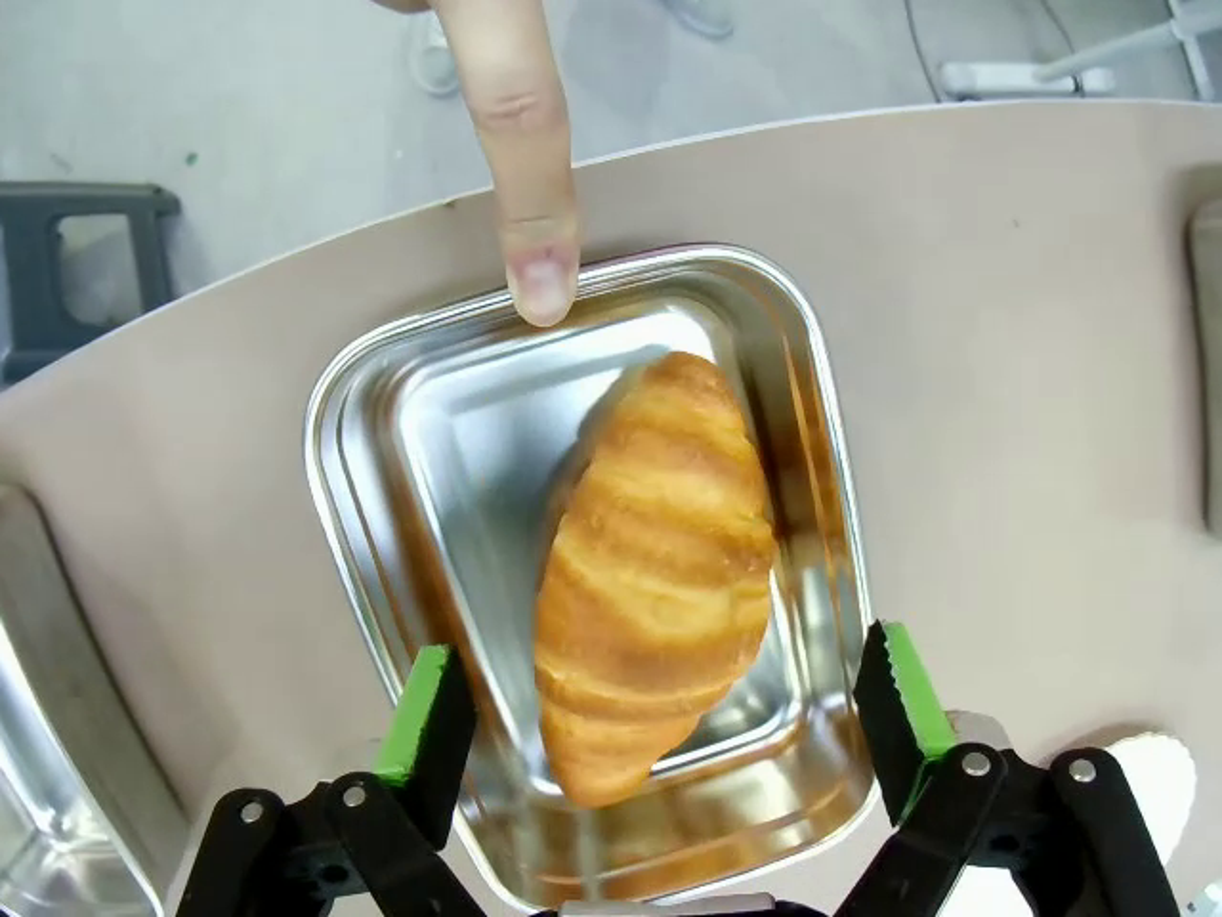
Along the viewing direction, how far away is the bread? 18 centimetres
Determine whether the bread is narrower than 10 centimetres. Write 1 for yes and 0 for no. 1
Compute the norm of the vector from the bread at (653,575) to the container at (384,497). 8 centimetres
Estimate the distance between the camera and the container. 19 centimetres
